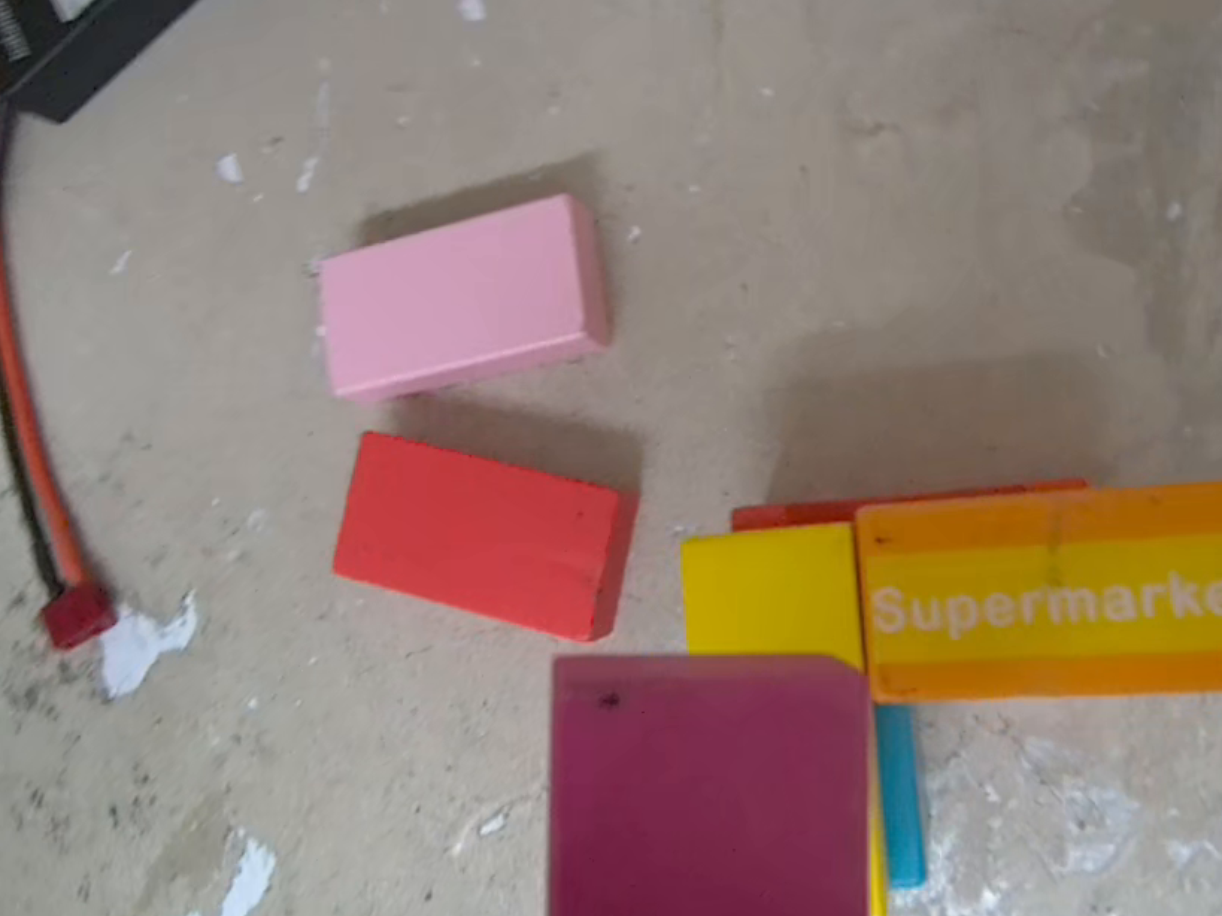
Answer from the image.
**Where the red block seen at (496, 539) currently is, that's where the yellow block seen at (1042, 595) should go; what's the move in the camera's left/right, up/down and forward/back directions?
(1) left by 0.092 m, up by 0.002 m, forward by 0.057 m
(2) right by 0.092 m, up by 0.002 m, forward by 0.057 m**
1

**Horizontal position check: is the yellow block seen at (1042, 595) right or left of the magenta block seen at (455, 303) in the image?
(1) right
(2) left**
1

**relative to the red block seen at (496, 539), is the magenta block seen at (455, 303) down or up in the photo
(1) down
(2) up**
2

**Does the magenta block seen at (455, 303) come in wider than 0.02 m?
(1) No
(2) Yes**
2

